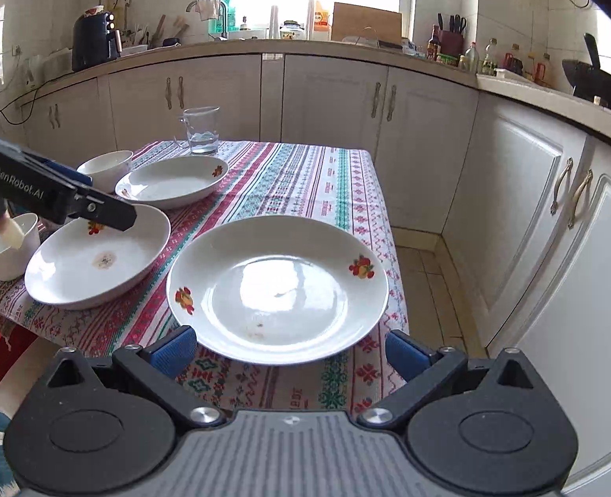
Let me know the depth of the point at x=528, y=305. -> 58.1cm.
Quick one: depth of the point at x=69, y=200? -> 11.4cm.
The point at x=328, y=268: less than 20cm from camera? True or false? -> False.
Depth of the point at x=423, y=151 from the viewer? -> 106.4cm.
What is the depth value of the point at x=137, y=209? -> 32.0cm.
closest to cam between the point at x=413, y=227 and the point at x=270, y=343? -> The point at x=270, y=343.
What's the length of the vector from the point at x=328, y=268 to the point at x=69, y=200? -> 22.6cm.
